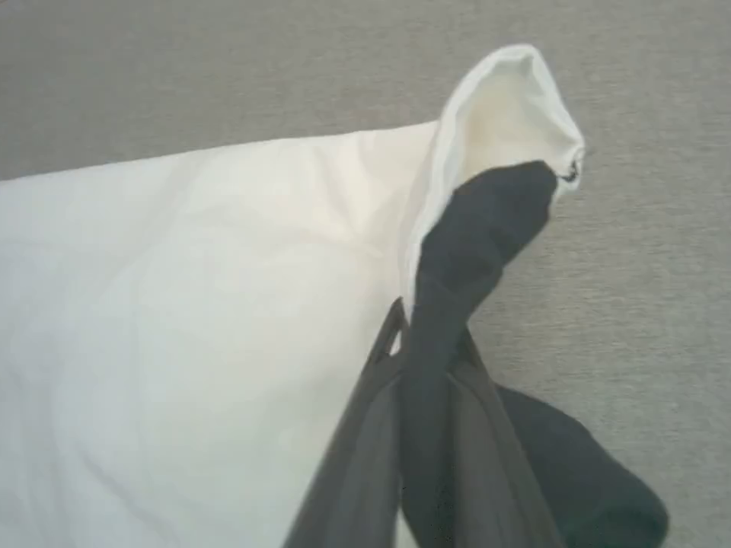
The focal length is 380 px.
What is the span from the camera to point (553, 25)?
0.636ft

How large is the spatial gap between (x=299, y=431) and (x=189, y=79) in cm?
21.9

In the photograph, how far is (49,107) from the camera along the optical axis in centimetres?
27.0

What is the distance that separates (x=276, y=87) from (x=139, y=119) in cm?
8.9

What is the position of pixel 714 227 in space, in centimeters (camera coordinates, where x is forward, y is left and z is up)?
(16.2, -17.0, 2.3)

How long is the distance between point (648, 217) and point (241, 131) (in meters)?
0.221

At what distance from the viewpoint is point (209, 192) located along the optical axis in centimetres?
20.8

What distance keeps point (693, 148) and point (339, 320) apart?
7.80 inches

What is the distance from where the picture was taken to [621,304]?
0.543 feet

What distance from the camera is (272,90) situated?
0.222m

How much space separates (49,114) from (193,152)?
131 millimetres

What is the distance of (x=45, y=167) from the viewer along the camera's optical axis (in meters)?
0.250

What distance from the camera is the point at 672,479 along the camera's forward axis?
14.6cm

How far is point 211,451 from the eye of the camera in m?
0.179

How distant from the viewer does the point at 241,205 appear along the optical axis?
7.95 inches

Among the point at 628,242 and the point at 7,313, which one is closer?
the point at 628,242

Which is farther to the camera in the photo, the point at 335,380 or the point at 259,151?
the point at 259,151

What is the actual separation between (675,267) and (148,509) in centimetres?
26.7

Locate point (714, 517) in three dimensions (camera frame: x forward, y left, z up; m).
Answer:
(0.139, -0.149, -0.105)

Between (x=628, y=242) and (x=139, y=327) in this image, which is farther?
(x=139, y=327)

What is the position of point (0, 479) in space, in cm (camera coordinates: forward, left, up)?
(19.6, 18.1, -10.2)
